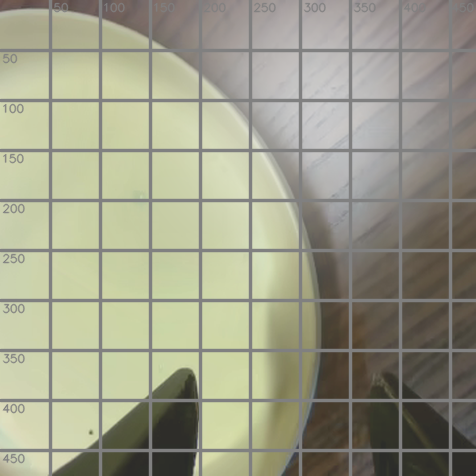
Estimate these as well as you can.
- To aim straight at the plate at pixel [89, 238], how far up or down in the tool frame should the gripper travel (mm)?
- up 8 mm
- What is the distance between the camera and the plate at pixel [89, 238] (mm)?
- approximately 151 mm
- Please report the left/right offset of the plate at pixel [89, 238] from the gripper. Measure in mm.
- left 68 mm
